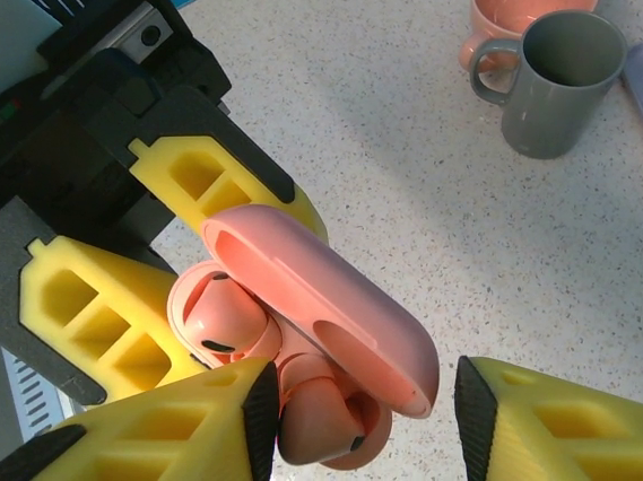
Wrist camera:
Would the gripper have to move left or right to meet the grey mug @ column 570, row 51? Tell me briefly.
Right.
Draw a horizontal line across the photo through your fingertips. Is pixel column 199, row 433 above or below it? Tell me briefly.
In the photo, pixel column 199, row 433 is below the fingertips.
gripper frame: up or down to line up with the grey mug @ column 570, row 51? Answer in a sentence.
Move the gripper up.
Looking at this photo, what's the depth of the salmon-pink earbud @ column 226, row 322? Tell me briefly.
Depth: 92 mm.
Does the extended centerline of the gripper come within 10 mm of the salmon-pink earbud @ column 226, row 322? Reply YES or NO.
NO
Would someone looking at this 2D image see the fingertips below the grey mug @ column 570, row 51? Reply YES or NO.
YES.
